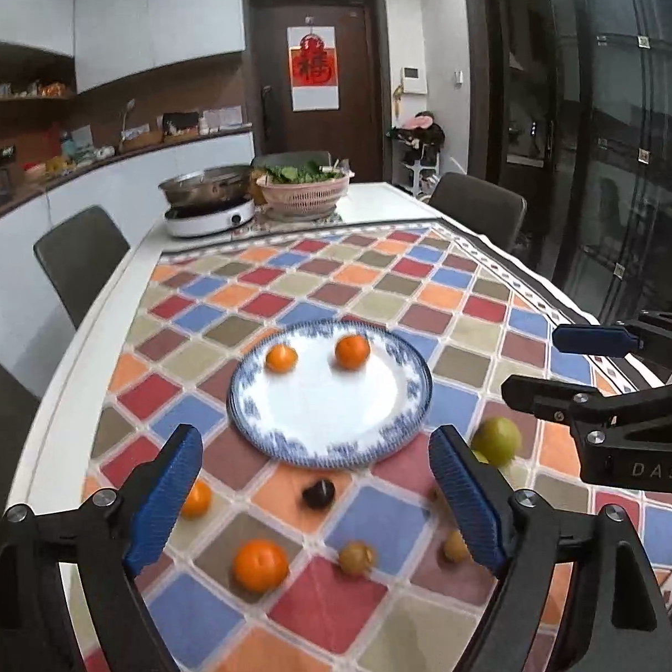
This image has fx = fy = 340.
### Would the blue-rimmed plate go between two walls 9 centimeters apart? (Y/N)
N

### camera to the little orange seen at [258, 564] distance pls
Give it in cm.
Approx. 19.7 centimeters

